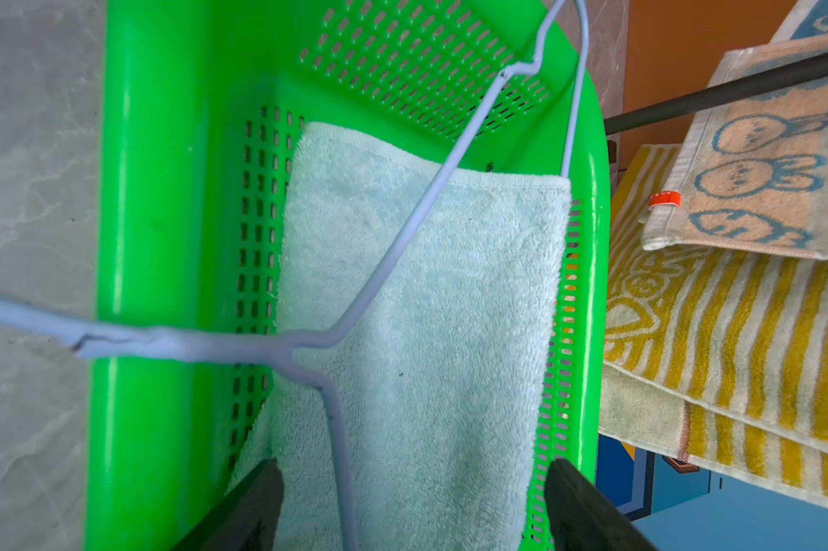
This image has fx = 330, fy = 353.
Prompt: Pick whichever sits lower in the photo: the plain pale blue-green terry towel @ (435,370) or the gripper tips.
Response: The gripper tips are lower in the photo.

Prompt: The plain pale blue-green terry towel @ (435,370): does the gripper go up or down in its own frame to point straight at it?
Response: Move the gripper down.

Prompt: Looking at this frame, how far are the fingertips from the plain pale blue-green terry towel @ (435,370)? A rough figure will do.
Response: Distance is 8 cm.

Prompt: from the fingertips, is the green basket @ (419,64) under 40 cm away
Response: yes

